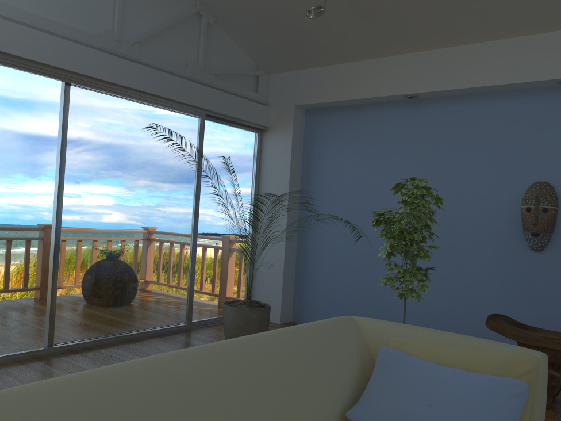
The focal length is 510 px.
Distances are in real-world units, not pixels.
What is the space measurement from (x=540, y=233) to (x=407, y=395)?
2.56 metres

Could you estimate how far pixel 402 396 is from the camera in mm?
1791

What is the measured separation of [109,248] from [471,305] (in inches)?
116

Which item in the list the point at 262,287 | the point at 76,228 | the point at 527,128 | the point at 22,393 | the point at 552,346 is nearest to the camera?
the point at 22,393

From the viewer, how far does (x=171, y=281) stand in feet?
14.6

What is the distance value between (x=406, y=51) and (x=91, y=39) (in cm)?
255

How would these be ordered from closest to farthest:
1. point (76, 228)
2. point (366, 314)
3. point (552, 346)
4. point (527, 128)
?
point (552, 346)
point (76, 228)
point (527, 128)
point (366, 314)

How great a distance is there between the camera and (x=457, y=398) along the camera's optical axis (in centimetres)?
170

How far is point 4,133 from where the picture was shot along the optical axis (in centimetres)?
329

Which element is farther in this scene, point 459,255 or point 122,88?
point 459,255

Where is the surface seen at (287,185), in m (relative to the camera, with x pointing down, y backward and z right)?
(-0.25, -5.13, 0.07)

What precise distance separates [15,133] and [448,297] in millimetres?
3519

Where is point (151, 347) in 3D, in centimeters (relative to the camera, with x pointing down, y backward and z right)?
(106, -396, -101)

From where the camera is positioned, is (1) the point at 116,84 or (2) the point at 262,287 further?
(2) the point at 262,287

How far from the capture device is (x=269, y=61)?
5.12 metres

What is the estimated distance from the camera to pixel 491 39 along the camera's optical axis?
3971 millimetres

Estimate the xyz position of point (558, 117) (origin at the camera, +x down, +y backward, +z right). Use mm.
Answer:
(-700, -3855, 2099)

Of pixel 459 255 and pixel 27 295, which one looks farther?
pixel 459 255

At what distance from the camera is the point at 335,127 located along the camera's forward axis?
5.06 meters

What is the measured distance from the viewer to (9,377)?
3083mm

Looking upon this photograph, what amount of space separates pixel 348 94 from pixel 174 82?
159cm

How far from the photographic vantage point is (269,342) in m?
1.79

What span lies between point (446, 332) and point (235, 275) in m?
3.31
